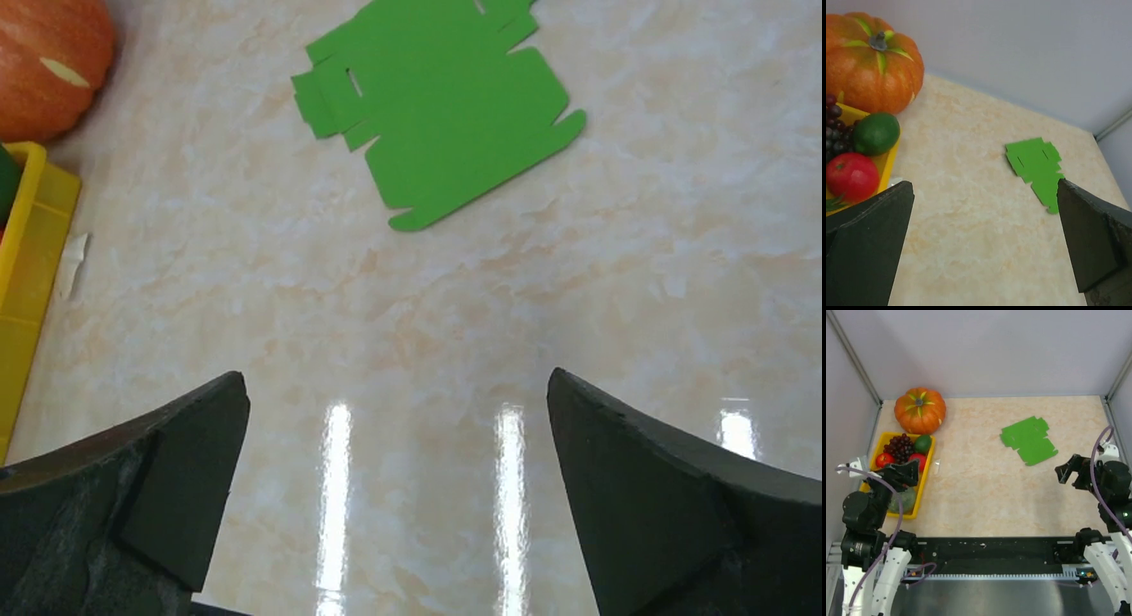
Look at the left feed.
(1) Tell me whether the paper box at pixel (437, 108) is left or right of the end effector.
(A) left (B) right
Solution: B
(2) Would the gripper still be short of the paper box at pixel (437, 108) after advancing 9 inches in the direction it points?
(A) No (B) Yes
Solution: B
